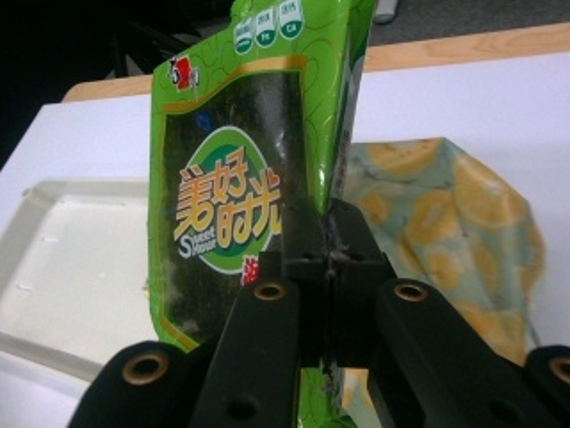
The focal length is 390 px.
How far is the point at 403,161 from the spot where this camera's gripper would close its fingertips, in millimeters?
157

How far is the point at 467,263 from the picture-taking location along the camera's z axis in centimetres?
24.2

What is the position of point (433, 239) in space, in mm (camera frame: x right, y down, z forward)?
(102, 18, 267)

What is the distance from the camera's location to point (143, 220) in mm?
444

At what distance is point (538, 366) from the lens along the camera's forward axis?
55mm

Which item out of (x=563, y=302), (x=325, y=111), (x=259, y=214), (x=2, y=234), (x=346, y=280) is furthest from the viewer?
(x=2, y=234)

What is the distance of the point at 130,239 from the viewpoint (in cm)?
43.5

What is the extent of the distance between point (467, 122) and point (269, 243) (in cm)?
30.4

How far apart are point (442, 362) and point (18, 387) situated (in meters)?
0.483

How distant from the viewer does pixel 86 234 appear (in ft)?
1.532

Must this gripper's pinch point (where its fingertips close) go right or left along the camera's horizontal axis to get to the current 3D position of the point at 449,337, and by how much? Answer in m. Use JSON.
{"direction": "right", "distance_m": 0.018}

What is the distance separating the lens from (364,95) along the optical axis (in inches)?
16.25

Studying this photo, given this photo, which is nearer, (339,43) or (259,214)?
(339,43)

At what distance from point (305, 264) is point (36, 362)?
386 mm

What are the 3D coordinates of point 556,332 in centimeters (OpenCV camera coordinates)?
(17.7, 7.7, 25.4)

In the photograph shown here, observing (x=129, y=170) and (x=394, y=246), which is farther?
(x=129, y=170)

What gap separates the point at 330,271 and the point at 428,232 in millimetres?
213

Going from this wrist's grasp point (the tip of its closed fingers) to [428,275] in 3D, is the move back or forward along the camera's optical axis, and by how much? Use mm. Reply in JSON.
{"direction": "forward", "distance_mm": 149}

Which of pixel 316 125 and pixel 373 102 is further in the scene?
pixel 373 102

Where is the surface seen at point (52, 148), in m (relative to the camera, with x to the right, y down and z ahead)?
(-0.359, -0.100, 0.590)

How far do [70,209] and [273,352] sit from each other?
52.5 cm

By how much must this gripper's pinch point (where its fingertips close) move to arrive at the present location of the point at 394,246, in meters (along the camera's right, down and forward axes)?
(0.074, 0.018, 0.176)

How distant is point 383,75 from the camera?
0.415 meters

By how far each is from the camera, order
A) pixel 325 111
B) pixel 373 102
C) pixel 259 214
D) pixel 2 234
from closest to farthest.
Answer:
pixel 325 111 → pixel 259 214 → pixel 373 102 → pixel 2 234

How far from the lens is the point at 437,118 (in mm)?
364

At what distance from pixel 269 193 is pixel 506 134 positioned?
0.961 feet

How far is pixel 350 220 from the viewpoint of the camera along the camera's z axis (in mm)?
94
